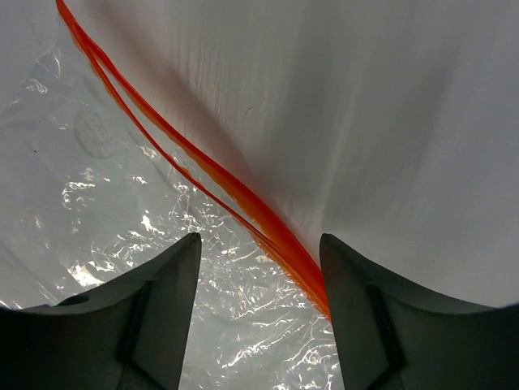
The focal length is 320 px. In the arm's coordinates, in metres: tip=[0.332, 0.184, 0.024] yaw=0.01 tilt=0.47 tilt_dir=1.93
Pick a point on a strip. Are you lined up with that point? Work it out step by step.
Strip: pixel (278, 241)
Going straight down, the gripper lands at: (263, 227)
Gap right in the image: about 0.007 m
Gap up in the image: about -0.008 m
Image right, in the arm's axes = (cos(yaw), sin(yaw)) = (cos(0.01), sin(0.01)) = (1.000, 0.010)
Image up, in the arm's axes = (-sin(yaw), cos(yaw)) = (-0.010, 1.000)
Move = gap right * image right + gap up * image up = 0.007 * (1.000, 0.010) + (-0.008) * (-0.010, 1.000) = (0.007, -0.008) m
New position = tip + move = (0.332, 0.184) + (0.007, -0.008) = (0.339, 0.176) m
Distance to move = sqrt(0.007^2 + (-0.008)^2) = 0.011 m
Lined up (within 0.02 m)? 0.011 < 0.02, so yes
